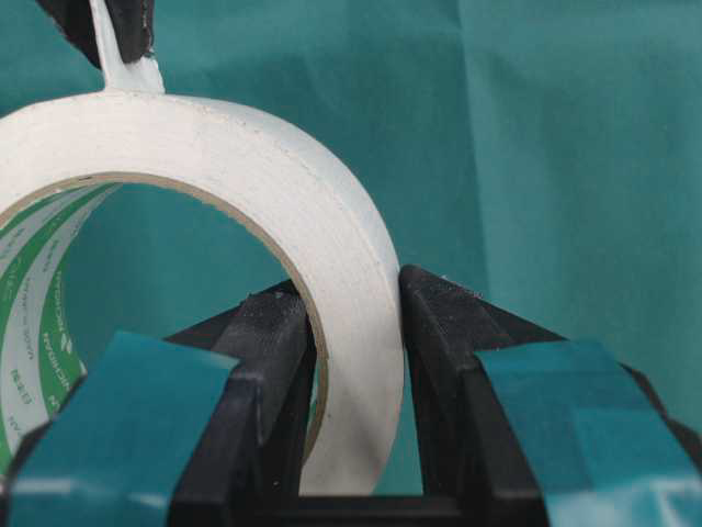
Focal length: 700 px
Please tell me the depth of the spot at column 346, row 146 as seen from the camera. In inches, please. 13 inches
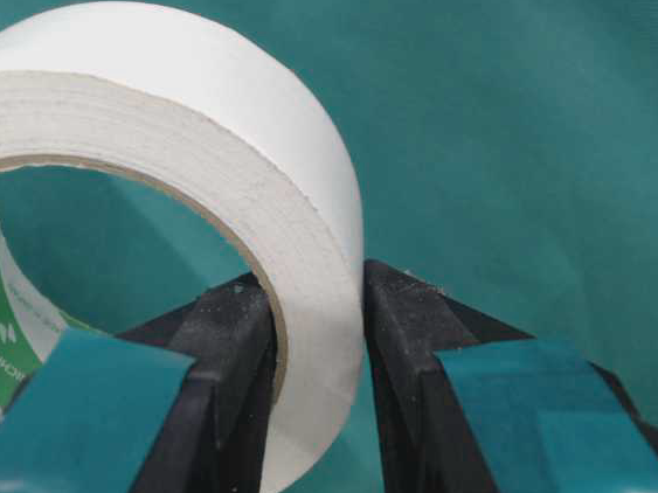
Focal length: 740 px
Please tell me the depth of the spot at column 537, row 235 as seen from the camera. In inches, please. 12 inches
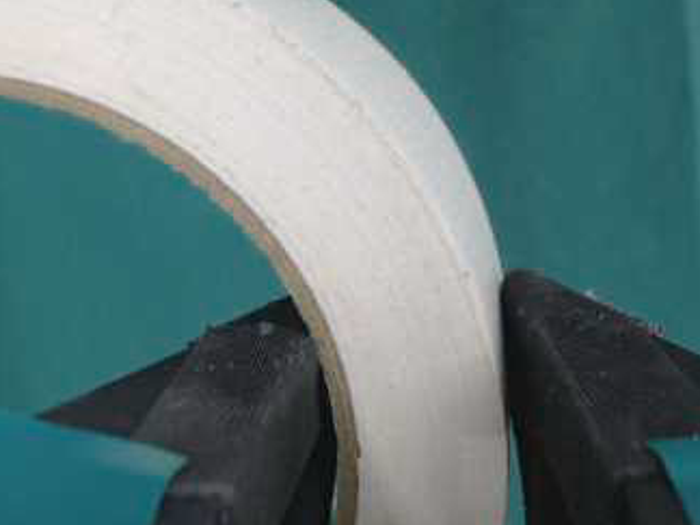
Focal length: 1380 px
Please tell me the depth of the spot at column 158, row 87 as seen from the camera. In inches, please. 5 inches
